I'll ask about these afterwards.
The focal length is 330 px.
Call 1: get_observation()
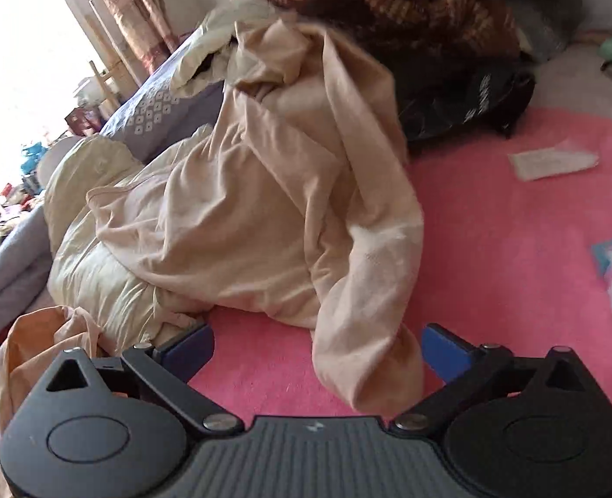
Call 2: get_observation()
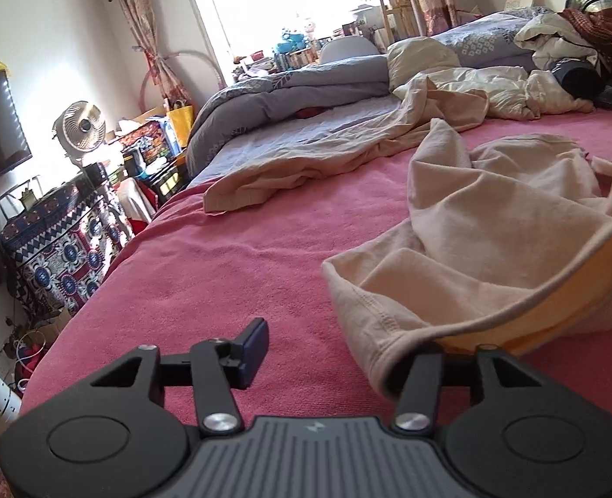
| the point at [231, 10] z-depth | 248.7 centimetres |
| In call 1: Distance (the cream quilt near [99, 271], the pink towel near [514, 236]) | 39.2 centimetres |
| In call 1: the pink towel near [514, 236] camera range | 18.7 centimetres |
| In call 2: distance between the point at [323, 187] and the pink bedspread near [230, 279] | 20.5 centimetres |
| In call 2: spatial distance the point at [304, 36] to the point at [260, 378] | 316.9 centimetres |
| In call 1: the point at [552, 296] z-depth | 14.6 centimetres |
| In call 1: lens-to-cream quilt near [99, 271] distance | 31.1 centimetres |
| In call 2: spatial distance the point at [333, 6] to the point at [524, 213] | 327.5 centimetres |
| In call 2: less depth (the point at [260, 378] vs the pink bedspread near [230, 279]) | the point at [260, 378] |
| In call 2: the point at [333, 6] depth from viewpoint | 250.3 centimetres |
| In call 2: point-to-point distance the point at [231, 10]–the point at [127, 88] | 130.1 centimetres |
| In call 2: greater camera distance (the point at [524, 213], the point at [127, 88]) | the point at [127, 88] |
